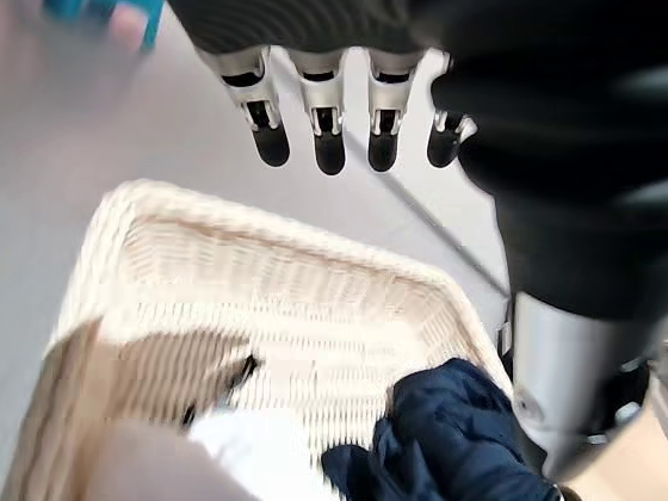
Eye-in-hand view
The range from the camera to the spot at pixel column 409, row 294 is 15.7 in.
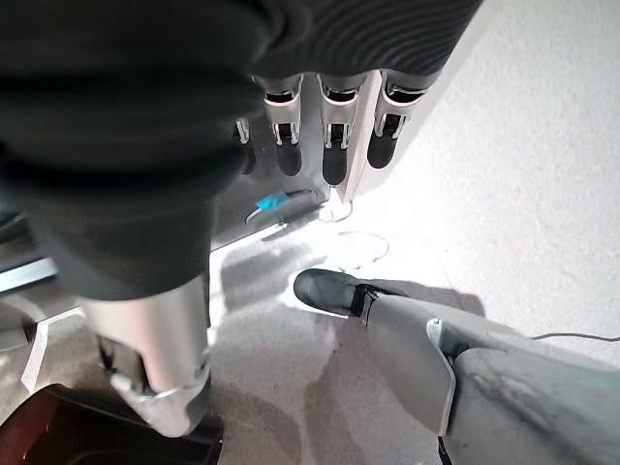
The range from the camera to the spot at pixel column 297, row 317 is 21.6 in.
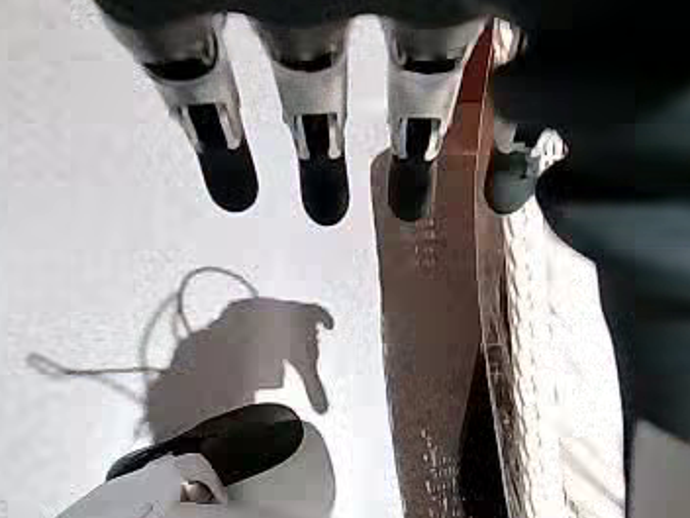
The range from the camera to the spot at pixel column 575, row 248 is 3.0 in.
